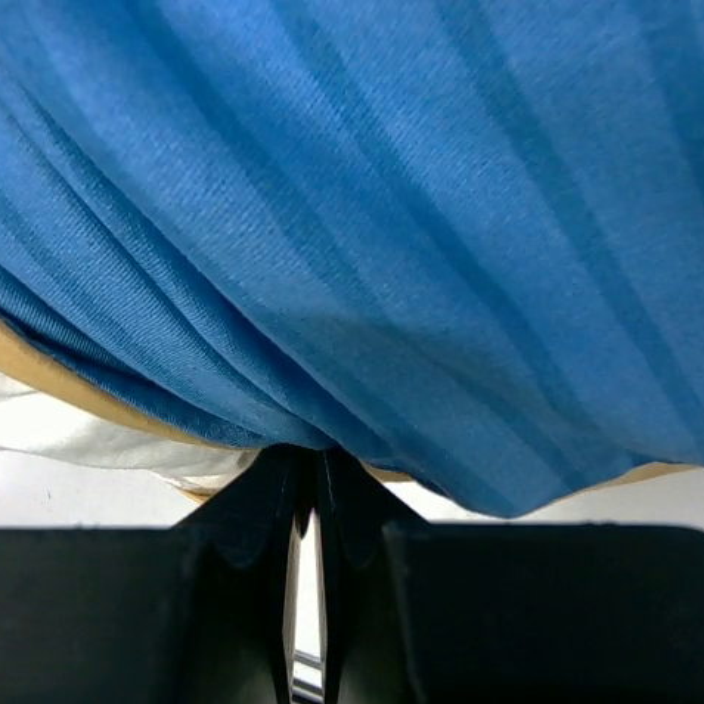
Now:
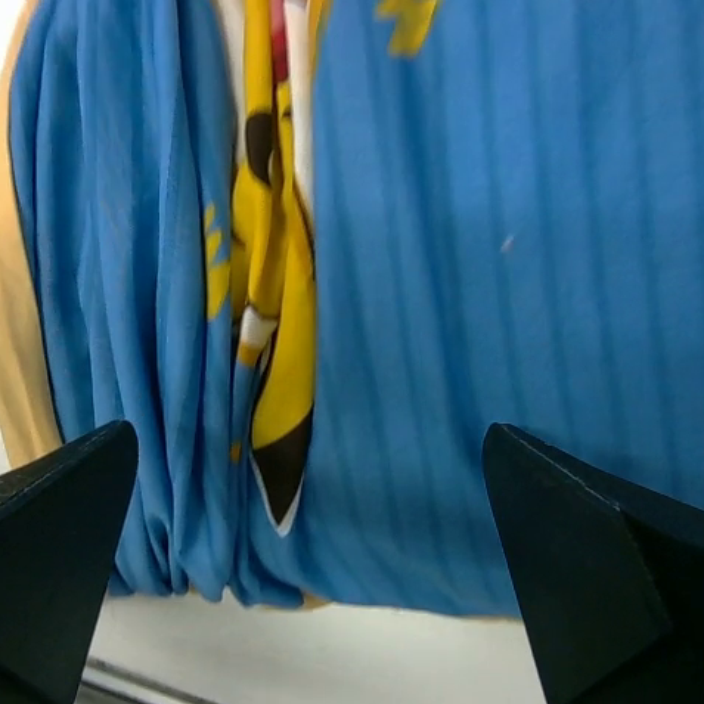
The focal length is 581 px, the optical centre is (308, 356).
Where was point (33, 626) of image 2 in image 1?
on the gripper
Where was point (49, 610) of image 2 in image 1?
on the gripper
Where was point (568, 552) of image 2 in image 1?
on the gripper
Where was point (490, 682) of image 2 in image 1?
out of view
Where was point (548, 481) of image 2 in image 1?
on the gripper
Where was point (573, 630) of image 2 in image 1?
on the gripper
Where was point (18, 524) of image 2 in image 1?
on the gripper
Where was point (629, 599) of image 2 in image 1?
on the gripper
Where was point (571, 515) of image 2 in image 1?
on the gripper
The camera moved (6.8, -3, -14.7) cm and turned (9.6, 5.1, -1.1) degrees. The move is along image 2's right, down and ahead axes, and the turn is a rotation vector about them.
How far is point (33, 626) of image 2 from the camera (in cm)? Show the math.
Same point in image 1: it moves with the camera, so can't triangulate
Depth by eye: about 9.6 cm
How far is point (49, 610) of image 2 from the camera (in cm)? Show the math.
Same point in image 1: it moves with the camera, so can't triangulate
Depth by eye: about 10.2 cm
